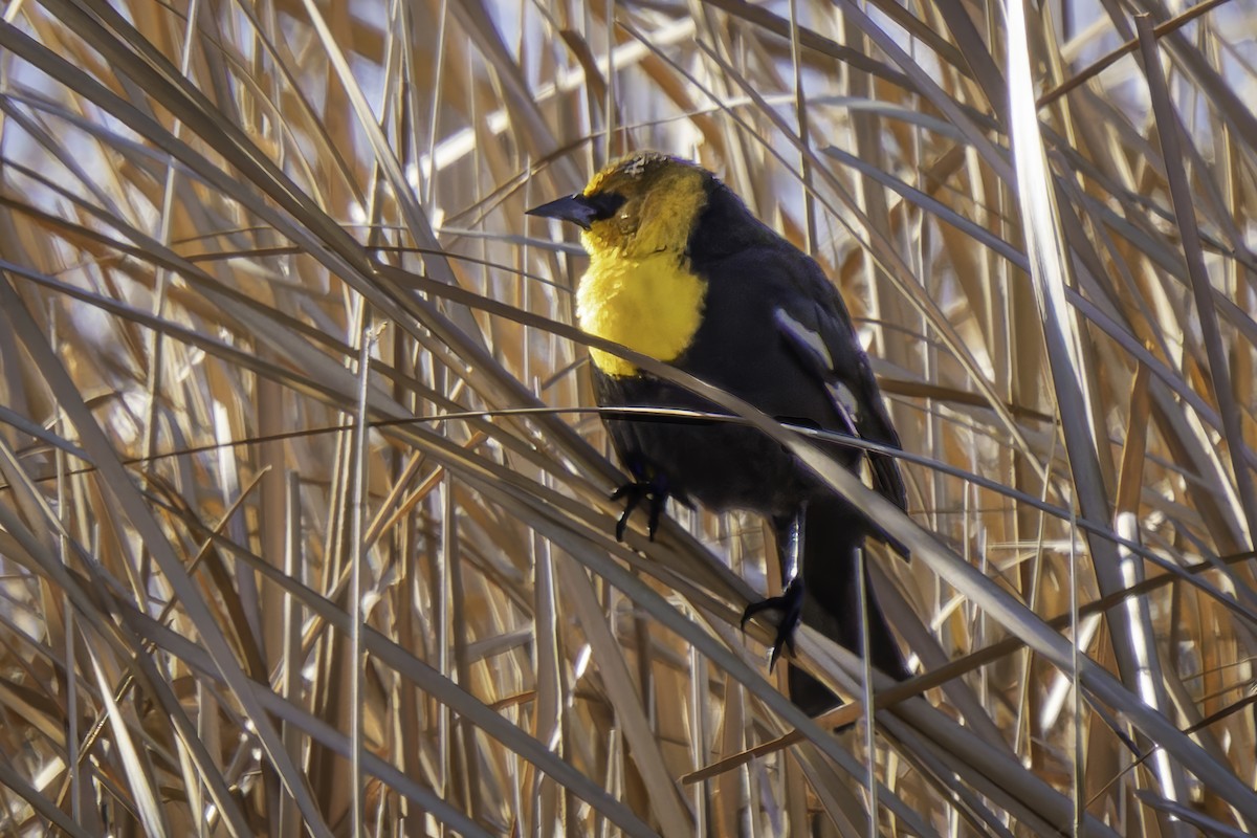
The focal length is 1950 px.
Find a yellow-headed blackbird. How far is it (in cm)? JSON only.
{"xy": [748, 352], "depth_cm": 71.1}
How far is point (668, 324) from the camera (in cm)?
70.5
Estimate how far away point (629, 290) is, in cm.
71.6
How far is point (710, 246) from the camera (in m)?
0.73
